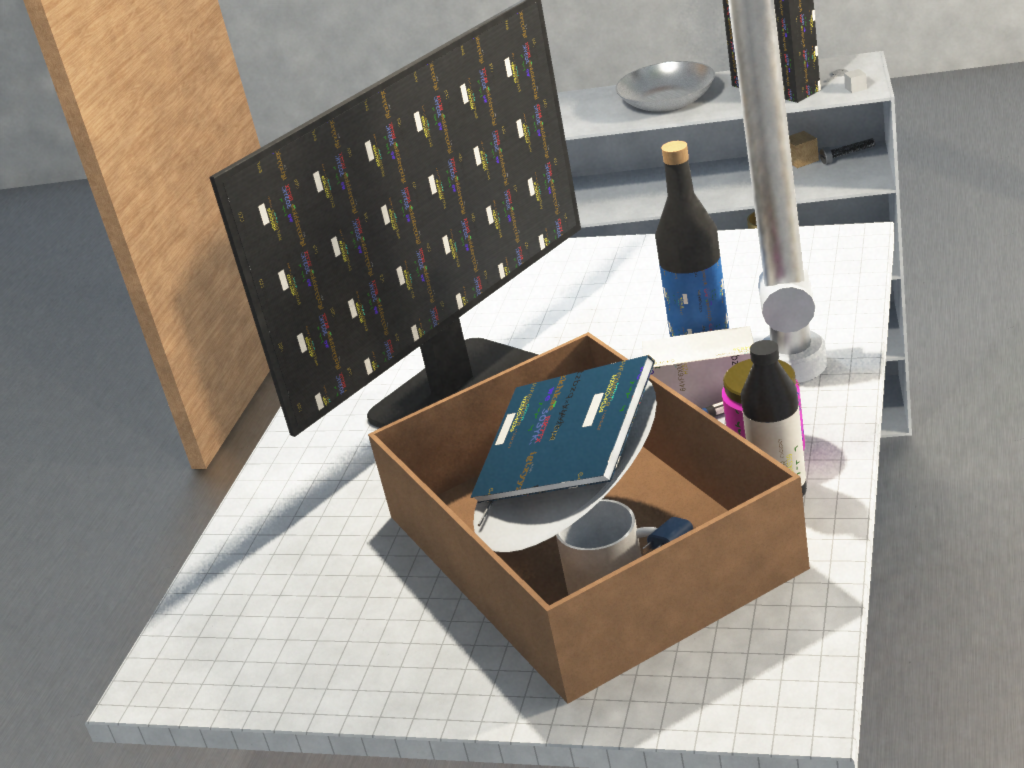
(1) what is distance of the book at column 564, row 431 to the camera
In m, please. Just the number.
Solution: 1.64
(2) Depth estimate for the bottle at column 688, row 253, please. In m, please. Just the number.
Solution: 1.86
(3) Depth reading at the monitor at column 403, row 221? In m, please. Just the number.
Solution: 1.85
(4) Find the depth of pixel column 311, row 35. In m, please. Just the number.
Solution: 4.43
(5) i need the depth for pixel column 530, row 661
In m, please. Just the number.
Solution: 1.56
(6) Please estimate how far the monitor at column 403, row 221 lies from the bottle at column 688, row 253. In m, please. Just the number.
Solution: 0.34
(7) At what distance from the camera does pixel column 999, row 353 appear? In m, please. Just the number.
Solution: 3.09
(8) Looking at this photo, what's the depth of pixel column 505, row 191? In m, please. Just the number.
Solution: 1.98
